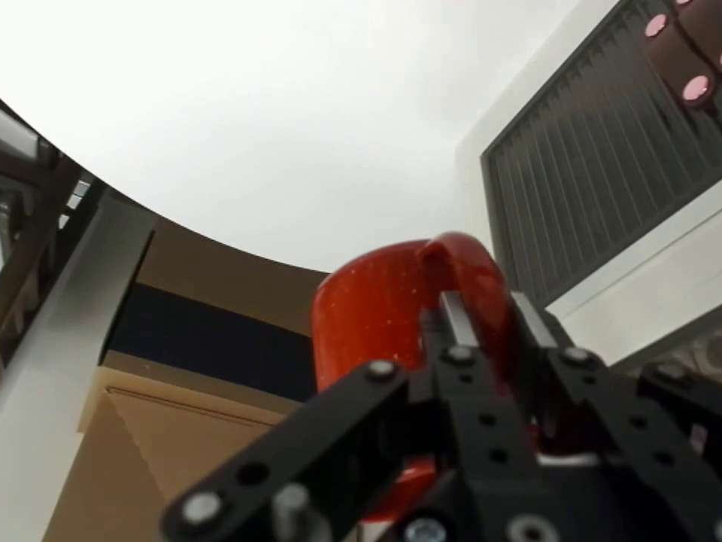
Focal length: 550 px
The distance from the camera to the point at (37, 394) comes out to 128.0 centimeters.
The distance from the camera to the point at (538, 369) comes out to 13.0 centimeters.
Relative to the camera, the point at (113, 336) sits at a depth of 104.8 centimeters.
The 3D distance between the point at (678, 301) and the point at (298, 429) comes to 25.0 centimeters.
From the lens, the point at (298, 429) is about 10.2 centimeters away.
